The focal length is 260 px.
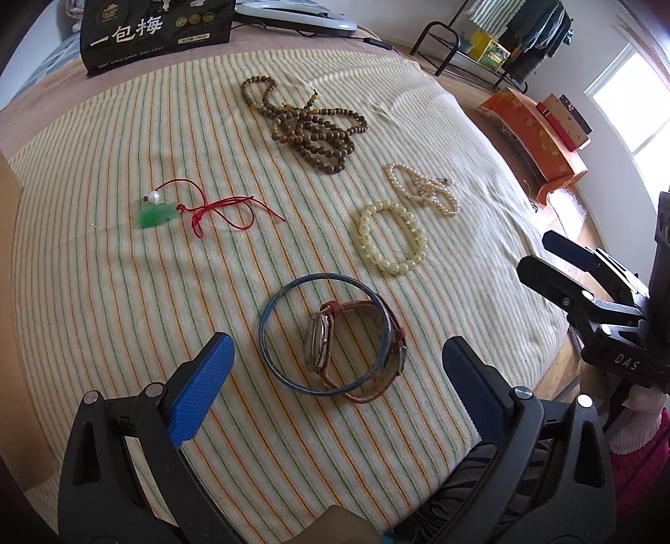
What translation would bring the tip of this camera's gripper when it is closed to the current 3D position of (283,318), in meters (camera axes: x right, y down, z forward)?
(-0.030, -0.004, 0.012)

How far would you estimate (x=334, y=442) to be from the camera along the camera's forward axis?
12.3cm

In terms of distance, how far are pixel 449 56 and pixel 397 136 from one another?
1708 millimetres

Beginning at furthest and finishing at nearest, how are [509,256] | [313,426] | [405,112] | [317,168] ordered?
[405,112] > [509,256] > [317,168] > [313,426]

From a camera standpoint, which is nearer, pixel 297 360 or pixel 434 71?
pixel 297 360

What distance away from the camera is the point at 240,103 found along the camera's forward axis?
19.6 cm

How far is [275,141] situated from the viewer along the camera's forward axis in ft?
0.62

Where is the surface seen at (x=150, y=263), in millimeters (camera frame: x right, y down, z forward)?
(-110, 0, 125)

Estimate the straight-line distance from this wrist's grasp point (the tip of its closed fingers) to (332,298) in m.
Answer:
0.03

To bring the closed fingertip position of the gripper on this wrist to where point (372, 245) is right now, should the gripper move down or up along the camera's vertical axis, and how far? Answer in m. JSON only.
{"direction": "up", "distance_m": 0.048}

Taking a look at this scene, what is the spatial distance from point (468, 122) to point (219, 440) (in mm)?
498

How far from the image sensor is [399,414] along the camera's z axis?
14.0 centimetres

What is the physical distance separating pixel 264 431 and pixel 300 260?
0.340 ft

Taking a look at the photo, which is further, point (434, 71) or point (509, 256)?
point (434, 71)

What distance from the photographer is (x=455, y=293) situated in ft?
0.62

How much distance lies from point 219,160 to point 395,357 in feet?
0.59

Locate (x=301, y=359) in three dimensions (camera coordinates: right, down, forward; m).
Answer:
(-0.019, 0.054, 0.138)

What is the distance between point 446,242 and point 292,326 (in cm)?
14.7

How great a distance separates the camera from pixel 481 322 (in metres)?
0.19

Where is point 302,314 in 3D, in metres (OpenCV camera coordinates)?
(-0.019, 0.030, 0.148)

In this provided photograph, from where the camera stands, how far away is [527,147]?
1.10 m

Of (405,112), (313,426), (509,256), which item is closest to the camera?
(313,426)

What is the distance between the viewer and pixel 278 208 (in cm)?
16.8

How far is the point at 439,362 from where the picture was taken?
16.3 centimetres

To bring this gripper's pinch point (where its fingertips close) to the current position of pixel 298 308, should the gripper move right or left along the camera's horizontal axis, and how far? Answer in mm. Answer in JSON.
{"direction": "left", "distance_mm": 21}

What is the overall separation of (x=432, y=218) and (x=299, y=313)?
5.66 inches

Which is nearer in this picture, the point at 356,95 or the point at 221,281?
the point at 221,281
